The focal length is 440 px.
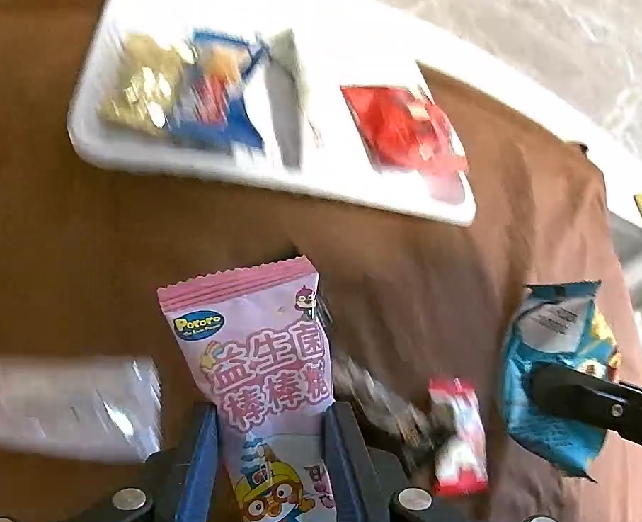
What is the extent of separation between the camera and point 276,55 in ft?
1.08

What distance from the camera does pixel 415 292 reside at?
28.8cm

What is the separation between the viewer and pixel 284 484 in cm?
11.6

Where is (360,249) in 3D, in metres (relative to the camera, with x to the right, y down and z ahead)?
(0.026, -0.007, 0.281)

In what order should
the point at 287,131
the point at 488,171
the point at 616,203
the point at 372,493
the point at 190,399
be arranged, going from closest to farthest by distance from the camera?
the point at 372,493, the point at 190,399, the point at 287,131, the point at 488,171, the point at 616,203

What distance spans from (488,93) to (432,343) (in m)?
0.33

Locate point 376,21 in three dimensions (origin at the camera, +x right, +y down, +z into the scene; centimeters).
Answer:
(5.6, -22.2, 36.1)

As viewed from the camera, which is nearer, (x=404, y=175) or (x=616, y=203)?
(x=404, y=175)

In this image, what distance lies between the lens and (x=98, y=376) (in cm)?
17.1

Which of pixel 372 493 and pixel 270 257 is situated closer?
pixel 372 493

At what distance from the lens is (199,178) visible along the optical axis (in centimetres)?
24.8

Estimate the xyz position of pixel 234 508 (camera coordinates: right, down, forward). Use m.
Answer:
(-0.038, 0.115, 0.177)

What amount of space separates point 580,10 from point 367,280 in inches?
15.68

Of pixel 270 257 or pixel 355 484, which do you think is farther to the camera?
pixel 270 257

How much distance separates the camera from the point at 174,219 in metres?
0.23

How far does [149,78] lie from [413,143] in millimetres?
182

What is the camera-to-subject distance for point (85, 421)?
0.16m

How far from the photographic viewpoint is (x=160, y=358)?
19.4cm

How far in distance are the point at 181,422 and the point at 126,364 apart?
0.04m

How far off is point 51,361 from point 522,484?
31.0 centimetres

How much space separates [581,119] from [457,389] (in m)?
0.47

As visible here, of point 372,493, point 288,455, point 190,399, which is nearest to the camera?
point 372,493

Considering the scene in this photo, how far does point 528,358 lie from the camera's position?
161 mm
